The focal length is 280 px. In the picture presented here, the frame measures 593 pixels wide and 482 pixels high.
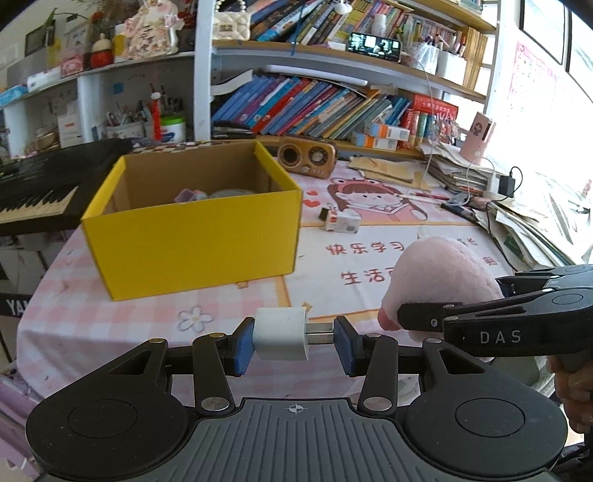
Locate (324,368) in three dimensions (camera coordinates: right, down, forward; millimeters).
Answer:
(32, 137, 318)

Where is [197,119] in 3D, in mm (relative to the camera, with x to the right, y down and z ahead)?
(-269, -365, 642)

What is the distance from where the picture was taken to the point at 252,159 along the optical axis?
1.485 ft

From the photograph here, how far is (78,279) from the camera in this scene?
300 mm

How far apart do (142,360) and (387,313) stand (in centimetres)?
16.5

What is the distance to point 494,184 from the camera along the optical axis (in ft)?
2.166

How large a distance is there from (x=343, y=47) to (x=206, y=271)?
714 mm

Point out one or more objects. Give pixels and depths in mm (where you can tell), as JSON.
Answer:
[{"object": "open yellow cardboard box", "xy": [193, 237], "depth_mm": 275}, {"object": "pink checked tablecloth", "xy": [111, 315], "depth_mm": 268}, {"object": "white plug charger", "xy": [281, 334], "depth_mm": 131}, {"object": "small white toy", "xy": [343, 221], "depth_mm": 442}, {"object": "black keyboard", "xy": [41, 193]}, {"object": "brown retro speaker", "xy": [306, 156], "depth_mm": 613}]

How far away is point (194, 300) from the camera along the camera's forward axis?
30.7 centimetres

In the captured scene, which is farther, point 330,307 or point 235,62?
point 235,62

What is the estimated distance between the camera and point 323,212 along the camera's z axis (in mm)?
474

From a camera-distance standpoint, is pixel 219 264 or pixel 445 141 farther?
pixel 445 141

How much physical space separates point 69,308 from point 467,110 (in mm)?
1294

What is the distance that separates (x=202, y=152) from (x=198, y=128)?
1.049ft

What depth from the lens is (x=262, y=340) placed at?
0.130 metres

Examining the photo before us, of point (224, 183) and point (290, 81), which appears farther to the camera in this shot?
point (290, 81)

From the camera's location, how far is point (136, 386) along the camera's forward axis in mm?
61

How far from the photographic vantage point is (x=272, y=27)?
56.2 cm
